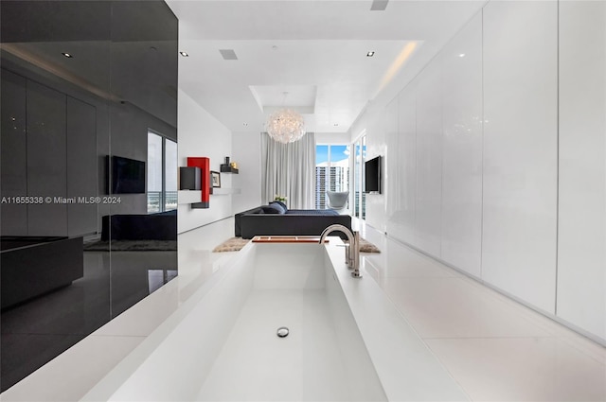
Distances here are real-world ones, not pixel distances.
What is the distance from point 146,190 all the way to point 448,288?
2.81 metres

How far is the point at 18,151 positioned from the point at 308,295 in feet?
6.16

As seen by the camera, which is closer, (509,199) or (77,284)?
(77,284)

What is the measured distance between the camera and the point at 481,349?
1444mm

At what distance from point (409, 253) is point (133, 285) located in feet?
10.6

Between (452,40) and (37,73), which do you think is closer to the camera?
(37,73)

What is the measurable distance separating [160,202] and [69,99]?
1.21 metres

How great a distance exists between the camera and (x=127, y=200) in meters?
2.14

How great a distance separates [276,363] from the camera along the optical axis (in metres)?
1.32

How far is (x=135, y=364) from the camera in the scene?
2.46ft

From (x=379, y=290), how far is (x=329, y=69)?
3.94 metres

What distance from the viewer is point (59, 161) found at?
60.7 inches

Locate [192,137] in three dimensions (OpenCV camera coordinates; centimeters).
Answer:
(-241, -139, 590)

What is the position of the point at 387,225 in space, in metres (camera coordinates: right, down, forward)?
(1.70, 0.49, 5.40)

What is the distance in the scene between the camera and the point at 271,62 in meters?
4.03

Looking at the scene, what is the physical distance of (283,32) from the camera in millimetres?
2986

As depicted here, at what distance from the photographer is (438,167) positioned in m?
3.39

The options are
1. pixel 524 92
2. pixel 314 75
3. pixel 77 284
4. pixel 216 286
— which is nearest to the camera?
pixel 216 286

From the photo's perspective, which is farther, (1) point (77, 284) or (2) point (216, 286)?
(1) point (77, 284)

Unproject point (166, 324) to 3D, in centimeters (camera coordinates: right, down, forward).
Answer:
(-49, 44, 96)

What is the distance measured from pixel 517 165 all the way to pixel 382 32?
77.4 inches

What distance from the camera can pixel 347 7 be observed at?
2568mm

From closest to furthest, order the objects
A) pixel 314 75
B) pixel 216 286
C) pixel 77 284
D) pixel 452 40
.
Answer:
pixel 216 286, pixel 77 284, pixel 452 40, pixel 314 75
